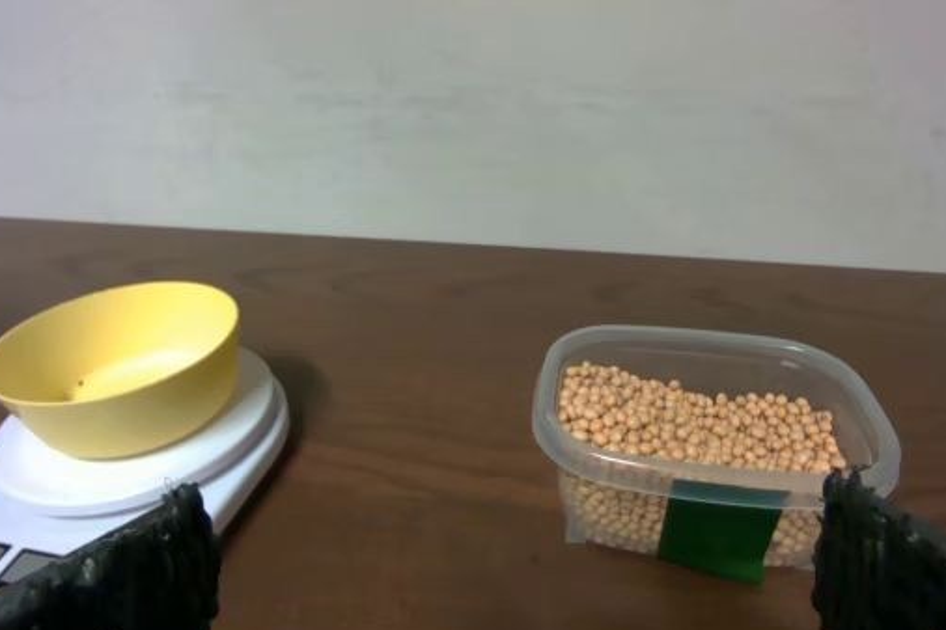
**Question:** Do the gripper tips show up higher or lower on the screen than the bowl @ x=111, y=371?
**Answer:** Lower.

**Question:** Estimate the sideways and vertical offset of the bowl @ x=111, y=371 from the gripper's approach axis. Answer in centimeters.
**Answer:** Left 22.9cm, down 9.3cm.

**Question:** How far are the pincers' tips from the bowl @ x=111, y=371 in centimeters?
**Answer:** 33.9cm.

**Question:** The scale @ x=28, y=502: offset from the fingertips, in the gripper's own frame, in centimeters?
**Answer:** Left 22.5cm, down 11.9cm, forward 15.0cm.

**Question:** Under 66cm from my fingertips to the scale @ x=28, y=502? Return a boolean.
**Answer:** True

